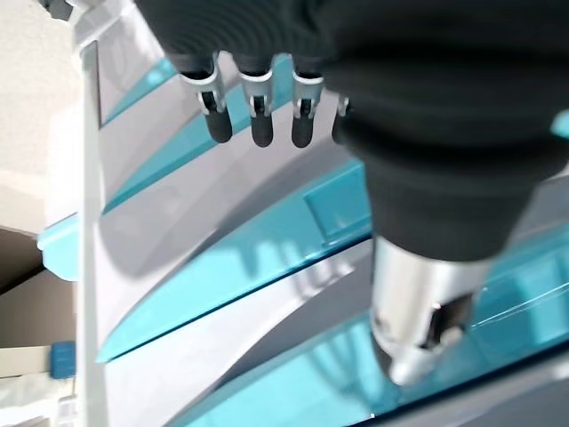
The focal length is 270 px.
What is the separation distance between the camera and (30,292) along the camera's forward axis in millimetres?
1212

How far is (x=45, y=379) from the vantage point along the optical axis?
86.6 cm

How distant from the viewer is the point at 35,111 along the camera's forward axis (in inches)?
25.34

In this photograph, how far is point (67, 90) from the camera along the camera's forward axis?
24.69 inches

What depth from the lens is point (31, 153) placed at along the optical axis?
721 millimetres

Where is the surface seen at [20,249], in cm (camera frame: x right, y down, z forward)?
(-93.3, 5.7, 98.8)

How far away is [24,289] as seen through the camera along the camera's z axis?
1.230 m

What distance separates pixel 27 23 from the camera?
20.41 inches

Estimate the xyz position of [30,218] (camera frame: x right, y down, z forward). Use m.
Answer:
(-0.802, -0.049, 0.888)

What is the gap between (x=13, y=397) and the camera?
30.03 inches

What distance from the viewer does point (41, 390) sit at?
828 mm

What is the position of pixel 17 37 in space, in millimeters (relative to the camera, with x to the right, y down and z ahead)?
(-510, -380, 530)
